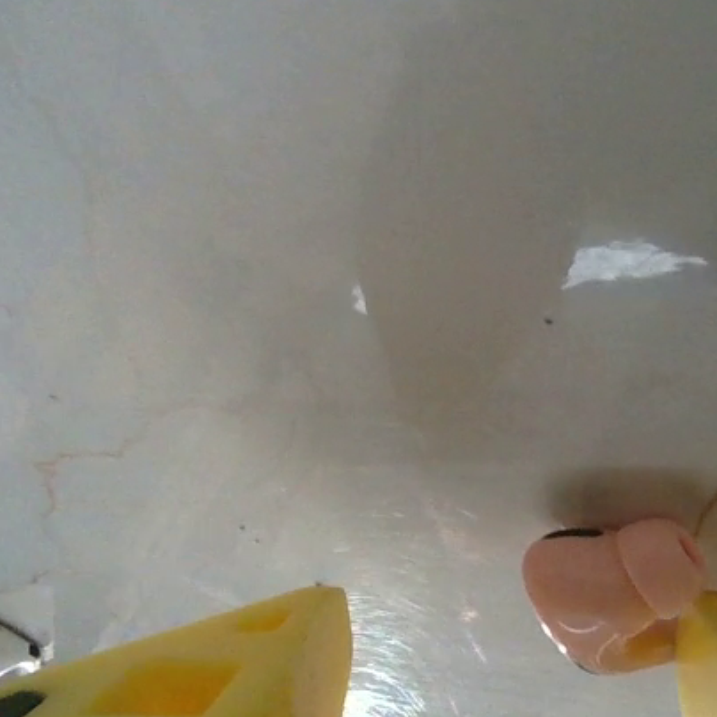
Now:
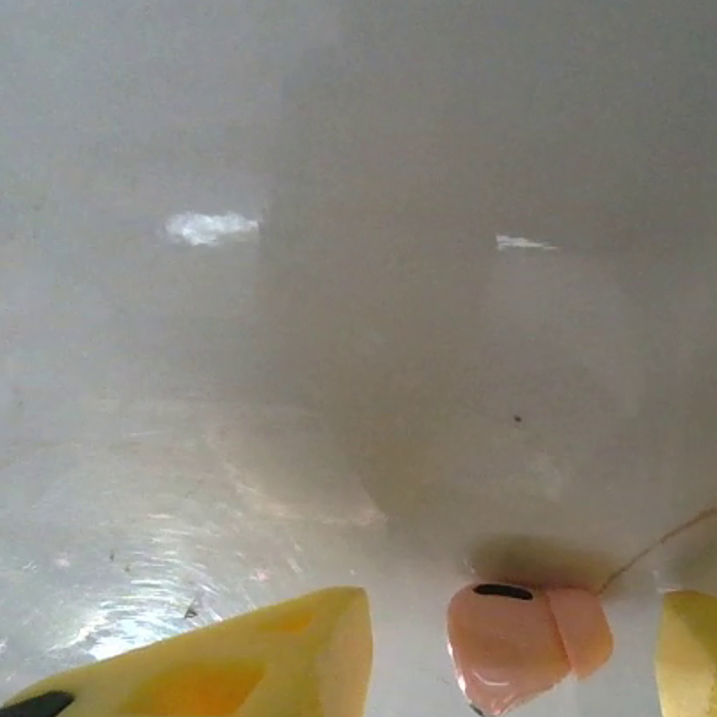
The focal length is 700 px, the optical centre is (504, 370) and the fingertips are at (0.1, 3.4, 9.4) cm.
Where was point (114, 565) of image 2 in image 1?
[243, 534]
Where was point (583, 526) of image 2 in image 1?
[653, 445]
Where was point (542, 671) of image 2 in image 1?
[624, 614]
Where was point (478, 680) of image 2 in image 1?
[562, 629]
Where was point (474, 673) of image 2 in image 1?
[558, 622]
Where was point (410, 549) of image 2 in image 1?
[484, 496]
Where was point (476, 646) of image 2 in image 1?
[554, 593]
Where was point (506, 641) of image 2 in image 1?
[583, 585]
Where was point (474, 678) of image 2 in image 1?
[559, 627]
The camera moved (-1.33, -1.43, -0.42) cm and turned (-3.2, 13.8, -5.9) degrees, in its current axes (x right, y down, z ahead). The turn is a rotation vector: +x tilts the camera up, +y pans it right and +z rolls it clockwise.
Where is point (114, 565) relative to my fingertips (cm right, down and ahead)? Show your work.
In image 1: (243, 534)
Lens distortion: small
With the camera's turn undone = (243, 534) rotated by (3.2, -13.8, 5.9) degrees = (16, 472)
Shift in x = 16 - 114 = -98 px
Pixels from centre = 16 - 504 = -488 px
Depth = (focal length * move right - pixels from centre * move ahead) / shift = (700 * (-1.33) - (-488) * (-0.42)) / (-98) = (-931 - 204.96) / (-98) = -1135.96 / (-98) = 11.6 cm
Right of the camera = (x - centre x) * depth / focal length = (114 - 504) * 11.6 / 700 = -6.5 cm
Down from the camera = (y - centre y) * depth / focal length = (565 - 370) * 11.6 / 700 = 3.2 cm
From the fingertips = (right, down, depth) - fingertips = (-6.5, 3.2, 11.6) - (0.1, 3.4, 9.4) = (-6.6, -0.2, 2.2) cm
Between the fingers? no
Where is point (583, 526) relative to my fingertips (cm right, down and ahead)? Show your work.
In image 1: (653, 445)
Lens distortion: small
With the camera's turn undone = (653, 445) rotated by (3.2, -13.8, 5.9) degrees = (476, 410)
Shift in y = 410 - 526 = -116 px
Pixels from centre = 410 - 370 = 40 px
Depth = (focal length * move down - pixels from centre * move ahead) / shift = (700 * (-1.43) - 40 * (-0.42)) / (-116) = (-1001 - (-16.8)) / (-116) = -984.2 / (-116) = 8.5 cm
Right of the camera = (x - centre x) * depth / focal length = (583 - 504) * 8.5 / 700 = 1.0 cm
Down from the camera = (y - centre y) * depth / focal length = (526 - 370) * 8.5 / 700 = 1.9 cm
From the fingertips = (right, down, depth) - fingertips = (1.0, 1.9, 8.5) - (0.1, 3.4, 9.4) = (0.9, -1.5, -0.9) cm
Between the fingers? maybe
